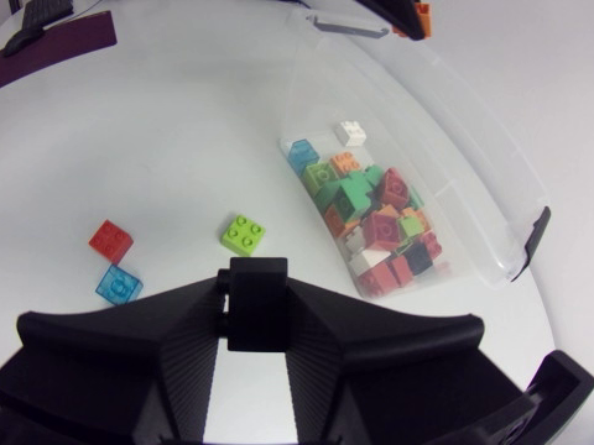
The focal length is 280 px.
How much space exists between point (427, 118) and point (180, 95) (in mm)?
340

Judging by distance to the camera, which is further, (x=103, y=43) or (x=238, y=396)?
(x=103, y=43)

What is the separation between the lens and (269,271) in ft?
0.299

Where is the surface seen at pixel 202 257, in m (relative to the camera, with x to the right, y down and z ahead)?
(-0.091, 0.035, 0.260)

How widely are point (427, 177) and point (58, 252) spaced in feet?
1.069

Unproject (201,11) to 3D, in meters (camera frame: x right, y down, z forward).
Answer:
(-0.213, -0.514, 0.513)

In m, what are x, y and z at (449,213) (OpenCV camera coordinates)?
(0.089, -0.004, 0.146)

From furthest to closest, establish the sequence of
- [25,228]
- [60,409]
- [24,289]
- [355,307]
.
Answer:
[25,228], [24,289], [355,307], [60,409]

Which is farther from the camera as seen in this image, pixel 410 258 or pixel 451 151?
pixel 451 151

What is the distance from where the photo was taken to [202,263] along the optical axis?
25.7 centimetres

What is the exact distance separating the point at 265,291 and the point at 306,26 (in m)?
0.217

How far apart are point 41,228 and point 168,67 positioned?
32.5 cm

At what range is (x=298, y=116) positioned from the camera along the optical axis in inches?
11.27

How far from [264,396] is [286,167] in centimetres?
25.7

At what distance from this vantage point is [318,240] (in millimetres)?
308

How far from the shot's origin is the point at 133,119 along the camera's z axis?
31.0cm

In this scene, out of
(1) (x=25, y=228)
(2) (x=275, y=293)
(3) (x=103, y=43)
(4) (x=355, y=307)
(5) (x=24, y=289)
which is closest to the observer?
(4) (x=355, y=307)

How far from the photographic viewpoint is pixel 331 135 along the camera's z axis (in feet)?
0.819

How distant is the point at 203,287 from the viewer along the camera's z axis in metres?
0.083

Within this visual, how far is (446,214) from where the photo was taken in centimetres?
14.8

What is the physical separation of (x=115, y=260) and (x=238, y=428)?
192 millimetres

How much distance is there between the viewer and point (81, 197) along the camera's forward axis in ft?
0.793

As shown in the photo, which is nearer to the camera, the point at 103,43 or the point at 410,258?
the point at 410,258
